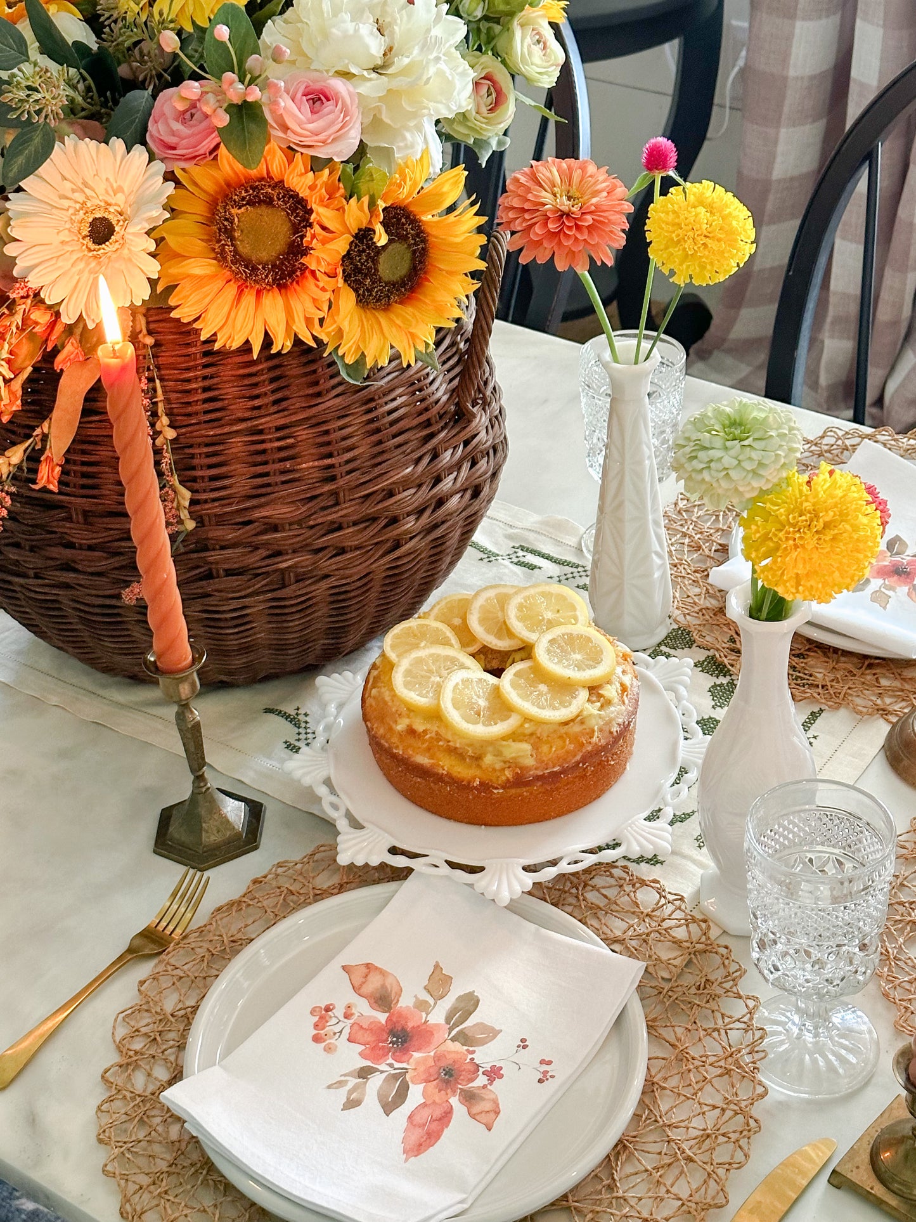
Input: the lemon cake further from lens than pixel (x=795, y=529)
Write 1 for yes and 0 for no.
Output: 1
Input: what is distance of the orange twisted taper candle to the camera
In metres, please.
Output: 1.20 meters
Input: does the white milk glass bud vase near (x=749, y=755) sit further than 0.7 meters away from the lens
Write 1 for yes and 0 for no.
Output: 1
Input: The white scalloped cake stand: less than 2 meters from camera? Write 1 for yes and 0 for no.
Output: 1
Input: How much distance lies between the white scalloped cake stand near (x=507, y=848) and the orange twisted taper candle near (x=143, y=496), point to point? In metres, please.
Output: 0.33 meters
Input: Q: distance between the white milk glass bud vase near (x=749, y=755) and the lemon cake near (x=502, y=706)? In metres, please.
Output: 0.17 meters
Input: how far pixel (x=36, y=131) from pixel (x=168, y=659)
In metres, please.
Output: 0.35 meters
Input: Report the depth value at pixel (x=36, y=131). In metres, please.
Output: 1.13 meters
